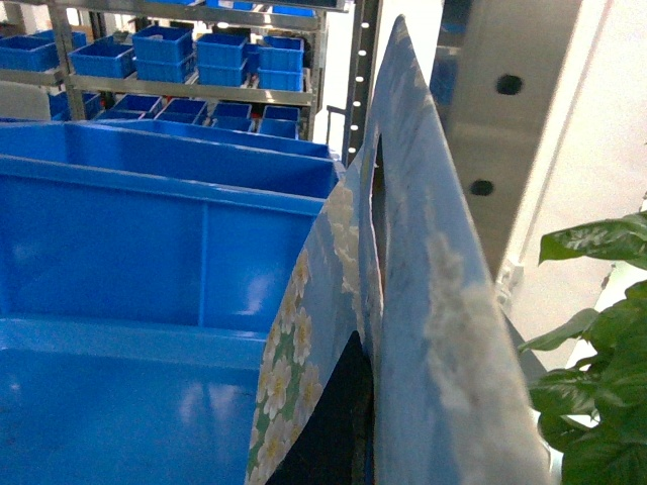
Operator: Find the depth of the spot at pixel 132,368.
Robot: The range from the camera to the spot at pixel 132,368 is 0.37 metres.
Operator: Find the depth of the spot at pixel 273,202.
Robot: The range from the camera to the spot at pixel 273,202 is 0.35 metres.
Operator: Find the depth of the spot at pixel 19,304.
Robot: The range from the camera to the spot at pixel 19,304 is 0.38 metres.
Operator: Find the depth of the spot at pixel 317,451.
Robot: The range from the camera to the spot at pixel 317,451 is 0.07 metres.
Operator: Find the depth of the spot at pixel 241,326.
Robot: The range from the camera to the spot at pixel 241,326 is 0.40 metres.
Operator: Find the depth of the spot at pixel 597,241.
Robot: The range from the camera to the spot at pixel 597,241 is 0.76 metres.
